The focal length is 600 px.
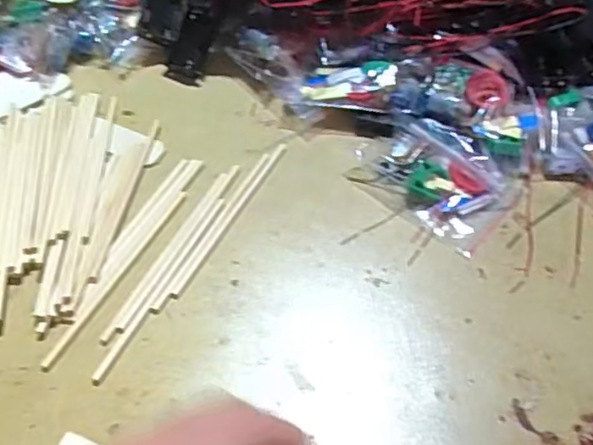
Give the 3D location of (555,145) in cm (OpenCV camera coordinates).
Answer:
(19.4, -5.8, 44.5)

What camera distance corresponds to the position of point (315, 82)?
0.480 meters

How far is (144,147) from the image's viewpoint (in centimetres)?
46.2

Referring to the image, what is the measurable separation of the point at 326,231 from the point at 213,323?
0.103m

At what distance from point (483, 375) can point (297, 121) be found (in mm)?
242

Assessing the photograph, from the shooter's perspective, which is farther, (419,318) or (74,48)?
(74,48)

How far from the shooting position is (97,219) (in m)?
0.415

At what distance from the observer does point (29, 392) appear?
1.152 feet

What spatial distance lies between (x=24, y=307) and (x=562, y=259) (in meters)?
0.358

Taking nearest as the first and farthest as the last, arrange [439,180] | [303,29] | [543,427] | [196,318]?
1. [543,427]
2. [196,318]
3. [439,180]
4. [303,29]

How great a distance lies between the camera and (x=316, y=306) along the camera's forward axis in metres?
0.387

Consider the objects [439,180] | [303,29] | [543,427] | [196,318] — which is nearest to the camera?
[543,427]

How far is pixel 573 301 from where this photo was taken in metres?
0.388

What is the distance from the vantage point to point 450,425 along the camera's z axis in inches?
13.41

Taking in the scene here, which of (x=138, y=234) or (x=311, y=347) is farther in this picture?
(x=138, y=234)

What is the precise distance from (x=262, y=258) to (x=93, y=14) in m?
0.280

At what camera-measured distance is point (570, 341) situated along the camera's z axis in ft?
1.222

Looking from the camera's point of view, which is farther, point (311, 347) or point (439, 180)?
point (439, 180)

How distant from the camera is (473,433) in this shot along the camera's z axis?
33.9 centimetres

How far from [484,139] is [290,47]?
0.577ft

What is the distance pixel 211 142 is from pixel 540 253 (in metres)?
0.257

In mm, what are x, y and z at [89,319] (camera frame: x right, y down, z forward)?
(-130, 60, 375)

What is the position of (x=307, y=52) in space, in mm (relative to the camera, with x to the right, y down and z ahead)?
(10, -142, 497)
